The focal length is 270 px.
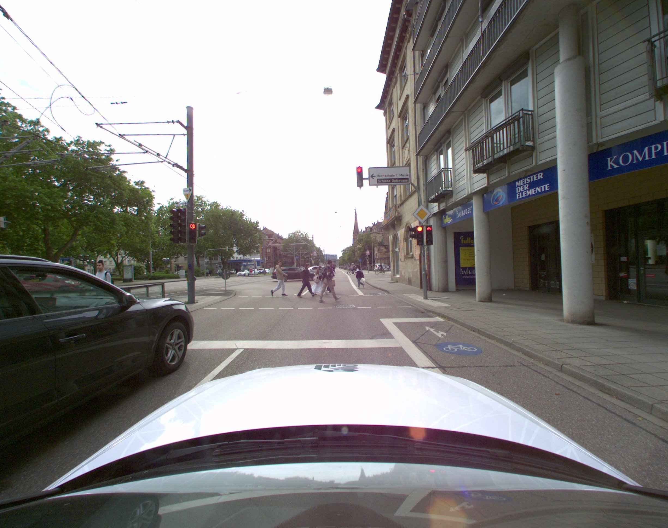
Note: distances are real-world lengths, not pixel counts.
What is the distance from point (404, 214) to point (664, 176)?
11485mm

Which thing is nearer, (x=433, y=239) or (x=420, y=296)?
(x=420, y=296)

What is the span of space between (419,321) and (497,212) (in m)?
9.73

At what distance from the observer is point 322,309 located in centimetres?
903

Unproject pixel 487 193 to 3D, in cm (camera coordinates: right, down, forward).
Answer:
(530, -241, 921)

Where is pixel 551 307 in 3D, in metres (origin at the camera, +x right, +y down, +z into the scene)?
(6.40, 1.26, 7.86)

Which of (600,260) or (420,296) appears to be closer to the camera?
(600,260)

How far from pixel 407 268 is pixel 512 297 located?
7721 millimetres

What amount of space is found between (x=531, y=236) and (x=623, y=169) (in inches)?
290

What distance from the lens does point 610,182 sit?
8.58 metres

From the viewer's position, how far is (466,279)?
44.1 ft

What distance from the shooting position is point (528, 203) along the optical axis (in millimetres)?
12229

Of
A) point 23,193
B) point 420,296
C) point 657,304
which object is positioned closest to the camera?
point 657,304

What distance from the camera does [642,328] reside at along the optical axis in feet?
17.0

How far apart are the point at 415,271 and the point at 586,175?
10118 mm

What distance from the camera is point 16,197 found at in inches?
934

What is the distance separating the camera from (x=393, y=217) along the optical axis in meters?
18.9

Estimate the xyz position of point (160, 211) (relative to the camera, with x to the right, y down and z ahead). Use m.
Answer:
(-46.60, -13.88, 71.00)

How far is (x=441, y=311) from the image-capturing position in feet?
25.5

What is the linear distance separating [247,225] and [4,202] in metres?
51.0

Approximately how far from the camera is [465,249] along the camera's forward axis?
44.1 feet

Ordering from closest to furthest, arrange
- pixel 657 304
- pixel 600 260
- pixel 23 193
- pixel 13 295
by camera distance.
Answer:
pixel 13 295 < pixel 657 304 < pixel 600 260 < pixel 23 193

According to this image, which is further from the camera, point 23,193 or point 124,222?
point 124,222
